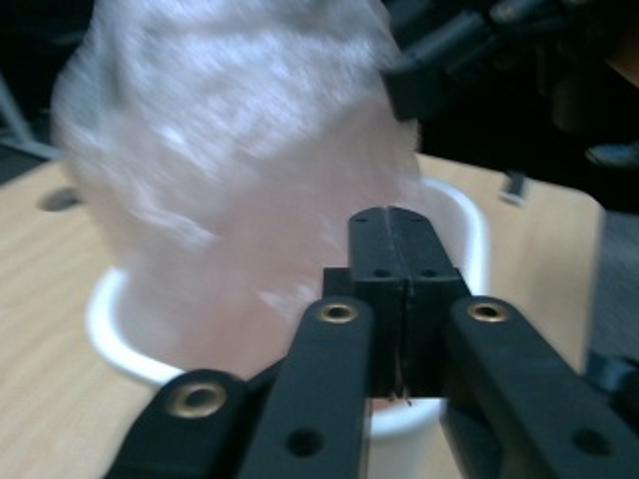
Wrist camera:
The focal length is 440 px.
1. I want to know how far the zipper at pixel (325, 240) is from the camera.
Not in this picture
